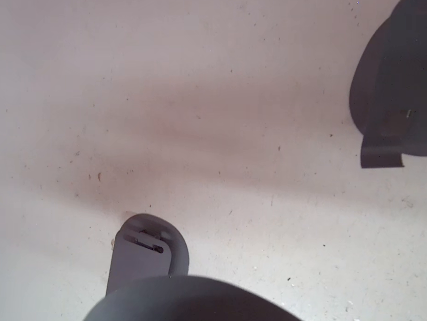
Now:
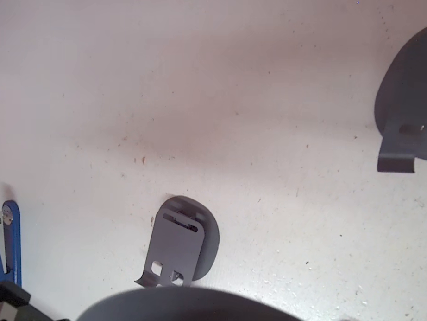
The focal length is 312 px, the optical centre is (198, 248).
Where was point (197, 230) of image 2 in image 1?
[163, 250]
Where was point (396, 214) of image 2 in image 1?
[383, 217]
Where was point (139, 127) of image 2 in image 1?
[92, 140]
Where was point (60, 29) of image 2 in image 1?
[0, 39]
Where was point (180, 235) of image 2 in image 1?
[145, 257]
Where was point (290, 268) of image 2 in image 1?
[270, 287]
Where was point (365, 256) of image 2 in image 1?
[353, 267]
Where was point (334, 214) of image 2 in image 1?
[314, 221]
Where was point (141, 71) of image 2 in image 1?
[91, 78]
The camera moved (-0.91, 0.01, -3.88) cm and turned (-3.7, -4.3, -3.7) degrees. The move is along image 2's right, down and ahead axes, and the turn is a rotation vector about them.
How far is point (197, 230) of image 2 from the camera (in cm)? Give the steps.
In image 1: (163, 250)
Lens distortion: small
Corrected for the turn = (163, 250) rotated by (3.7, 4.3, 3.7) degrees = (187, 228)
Shift in x = 187 - 197 = -10 px
Pixels from centre = 187 - 198 = -11 px
Depth = (focal length * move right - pixels from centre * move ahead) / shift = (312 * (-0.91) - (-11) * (-3.88)) / (-10) = (-283.92 - 42.68) / (-10) = -326.6 / (-10) = 32.7 cm
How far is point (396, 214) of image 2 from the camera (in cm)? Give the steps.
In image 1: (383, 217)
Lens distortion: small
Corrected for the turn = (383, 217) rotated by (3.7, 4.3, 3.7) degrees = (420, 208)
Shift in x = 420 - 396 = 24 px
Pixels from centre = 420 - 198 = 222 px
Depth = (focal length * move right - pixels from centre * move ahead) / shift = (312 * (-0.91) - 222 * (-3.88)) / 24 = (-283.92 - (-861.36)) / 24 = 577.44 / 24 = 24.1 cm
